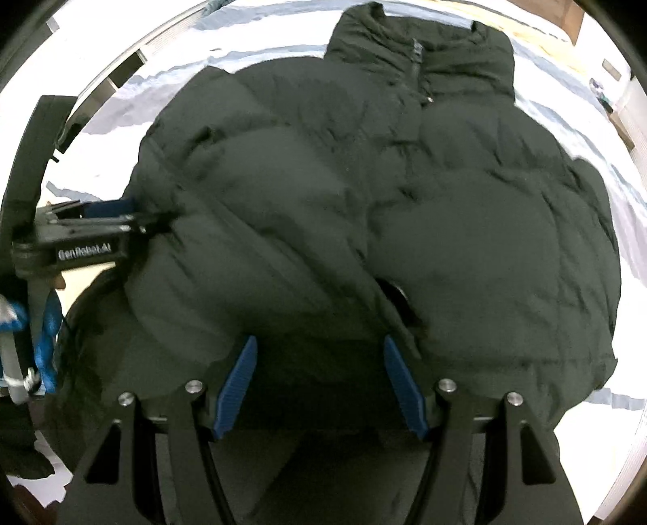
### Depth reading at the surface at 153,182 (centimeters)? Round it.
16

### need distance the surface at 322,200 to the surface at 443,78
In centimeters, please. Round it.
26

### Distance to the surface at 255,123 exceeds distance to the surface at 322,200 by how much (centimeters)? Round it.
3

### please estimate depth for the surface at 443,78
In centimeters, please. Round it.
21

